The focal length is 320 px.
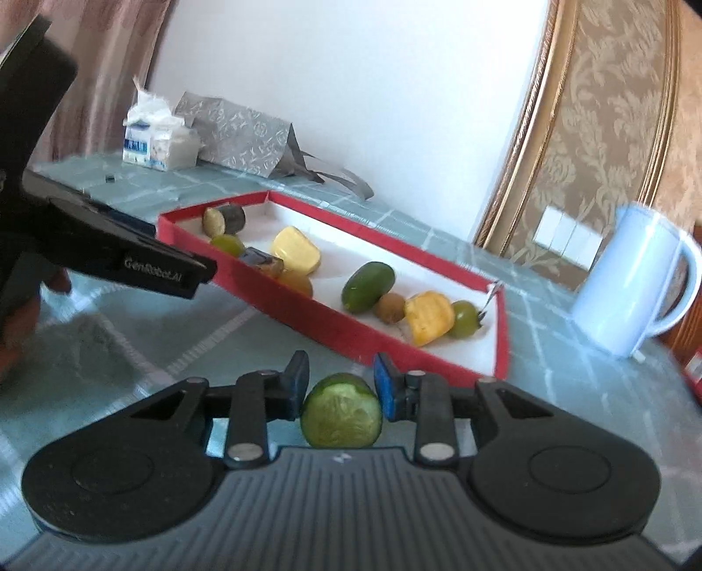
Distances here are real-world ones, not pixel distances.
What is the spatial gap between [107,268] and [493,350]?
11.09 inches

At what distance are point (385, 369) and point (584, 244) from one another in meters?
0.762

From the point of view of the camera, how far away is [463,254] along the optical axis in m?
0.553

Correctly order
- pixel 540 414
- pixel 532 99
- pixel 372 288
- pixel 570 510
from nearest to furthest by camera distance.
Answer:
1. pixel 570 510
2. pixel 540 414
3. pixel 372 288
4. pixel 532 99

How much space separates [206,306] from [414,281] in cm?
22.9

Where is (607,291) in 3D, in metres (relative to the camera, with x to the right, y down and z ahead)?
(0.422, 0.023, 0.389)

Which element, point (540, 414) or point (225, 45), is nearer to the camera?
point (540, 414)

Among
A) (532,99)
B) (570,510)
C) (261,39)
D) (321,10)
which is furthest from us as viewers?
(261,39)

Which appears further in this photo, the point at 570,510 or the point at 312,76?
the point at 312,76

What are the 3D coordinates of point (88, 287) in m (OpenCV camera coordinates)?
(-0.191, 0.008, 0.194)

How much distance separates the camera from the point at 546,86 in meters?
0.526

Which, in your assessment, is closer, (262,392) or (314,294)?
(262,392)

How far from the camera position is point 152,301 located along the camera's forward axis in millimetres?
212

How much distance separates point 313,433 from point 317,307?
0.378ft

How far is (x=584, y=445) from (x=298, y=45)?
101.1cm

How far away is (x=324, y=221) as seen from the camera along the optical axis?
405 millimetres

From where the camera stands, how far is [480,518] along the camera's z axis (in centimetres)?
3.7

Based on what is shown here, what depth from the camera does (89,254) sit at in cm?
9.9

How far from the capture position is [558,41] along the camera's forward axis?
0.469 m

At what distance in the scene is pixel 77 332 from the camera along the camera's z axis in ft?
0.514

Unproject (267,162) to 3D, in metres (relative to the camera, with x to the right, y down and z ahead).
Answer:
(-0.137, -0.215, 0.577)

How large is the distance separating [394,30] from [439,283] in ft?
2.375

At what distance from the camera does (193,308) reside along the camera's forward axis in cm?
22.1
